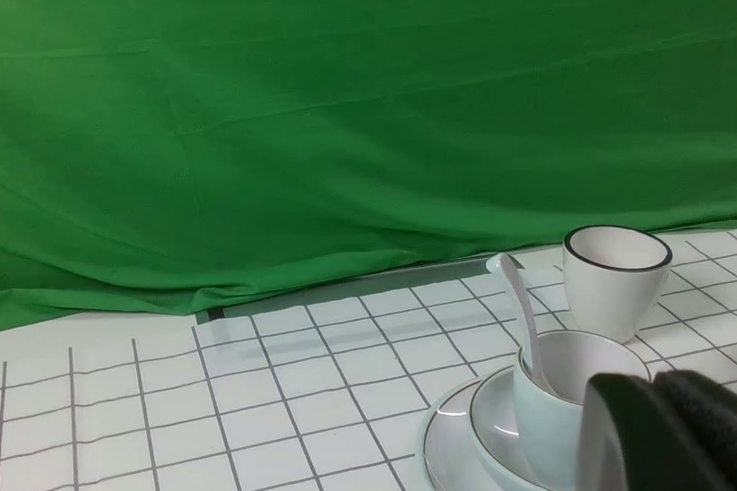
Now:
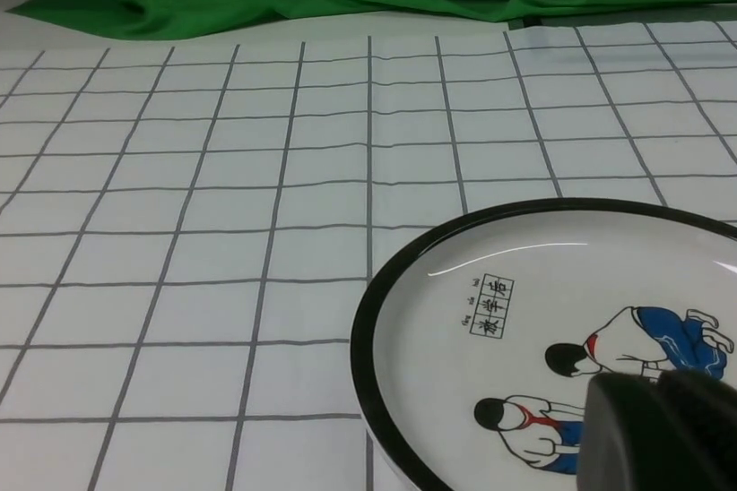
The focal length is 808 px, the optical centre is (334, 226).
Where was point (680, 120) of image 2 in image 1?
[337, 409]
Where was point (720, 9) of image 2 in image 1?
[364, 281]
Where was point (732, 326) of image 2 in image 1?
out of view
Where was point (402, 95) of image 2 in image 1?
[104, 416]
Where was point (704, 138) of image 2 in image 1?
[355, 426]
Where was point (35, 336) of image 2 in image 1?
out of view
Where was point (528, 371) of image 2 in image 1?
out of view
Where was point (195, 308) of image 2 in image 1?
out of view
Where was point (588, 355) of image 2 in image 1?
out of view
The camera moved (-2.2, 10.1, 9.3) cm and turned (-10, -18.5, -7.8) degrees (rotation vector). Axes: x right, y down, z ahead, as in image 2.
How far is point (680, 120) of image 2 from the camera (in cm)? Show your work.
Same point in image 1: (337, 409)
Lens distortion: small
With the camera's turn undone = (337, 409) rotated by (10, 18.5, 7.8) degrees = (588, 287)
Parallax in y = 287 - 120 = 167 px
Pixels from centre = 287 - 226 = 61 px
Depth = (focal length * move down - pixels from centre * move ahead) / parallax = (808 * 10.1 - 61 * 9.3) / 167 = (8160.8 - 567.3) / 167 = 7593.5 / 167 = 45.5 cm
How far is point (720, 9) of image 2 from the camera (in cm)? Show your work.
Same point in image 1: (364, 281)
Lens distortion: small
With the camera's turn undone = (364, 281) rotated by (10, 18.5, 7.8) degrees = (640, 160)
Parallax in y = 160 - 9 = 151 px
Pixels from centre = 160 - 226 = -66 px
Depth = (focal length * move down - pixels from centre * move ahead) / parallax = (808 * 10.1 - (-66) * 9.3) / 151 = (8160.8 - (-613.8)) / 151 = 8774.6 / 151 = 58.1 cm
